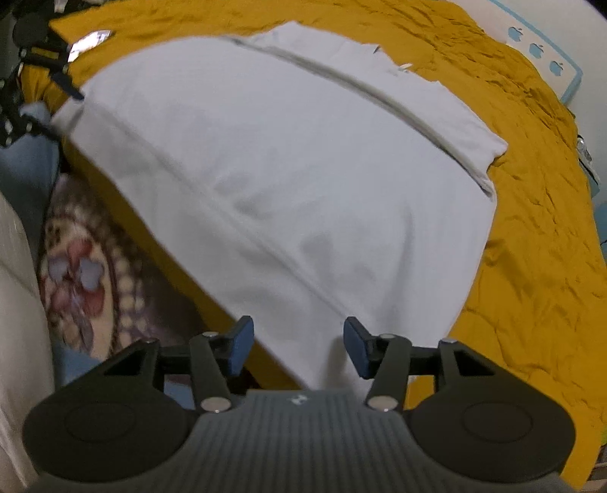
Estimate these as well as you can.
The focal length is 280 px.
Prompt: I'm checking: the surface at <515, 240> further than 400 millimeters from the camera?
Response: no

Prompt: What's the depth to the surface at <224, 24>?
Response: about 451 millimeters

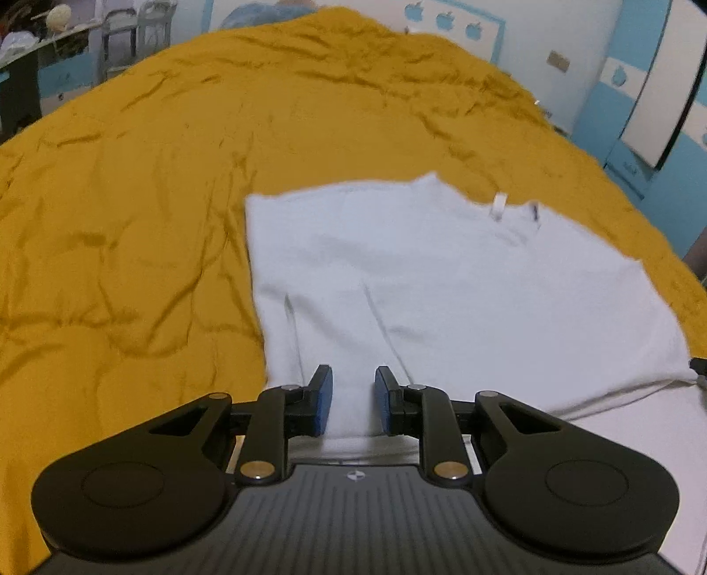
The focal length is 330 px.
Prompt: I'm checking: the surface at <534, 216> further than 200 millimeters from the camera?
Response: yes

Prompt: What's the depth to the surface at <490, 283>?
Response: about 253 millimeters

